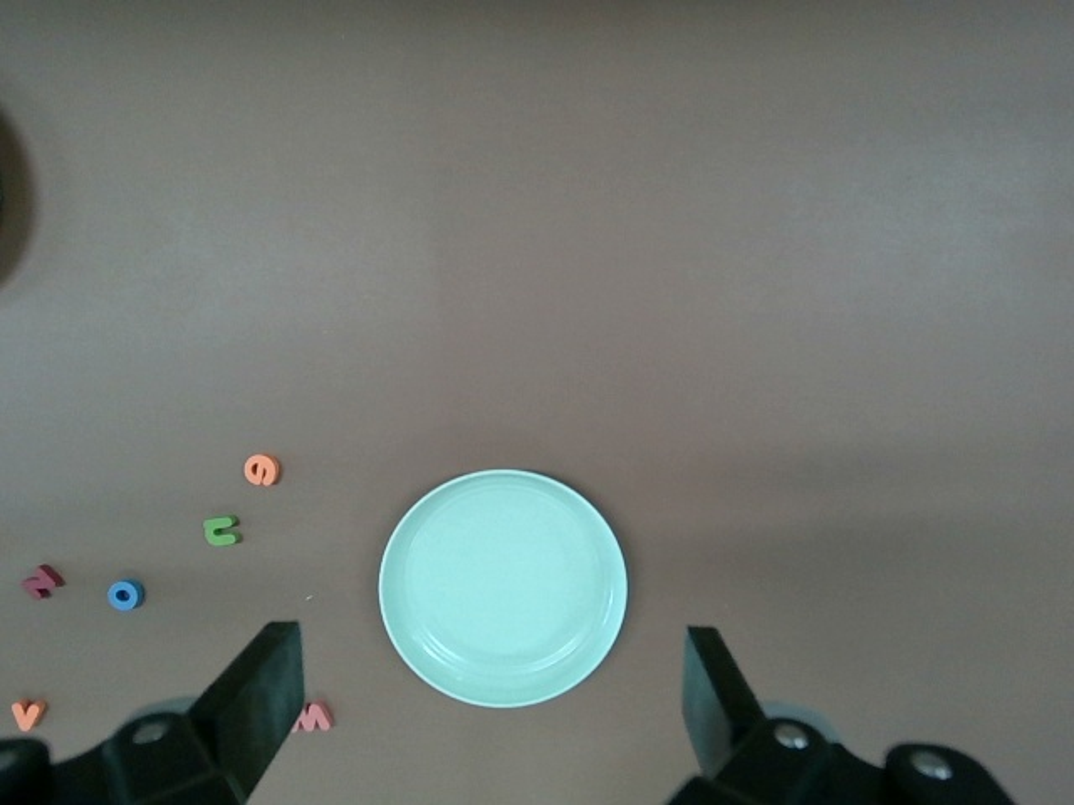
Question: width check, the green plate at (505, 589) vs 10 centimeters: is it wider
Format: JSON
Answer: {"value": true}

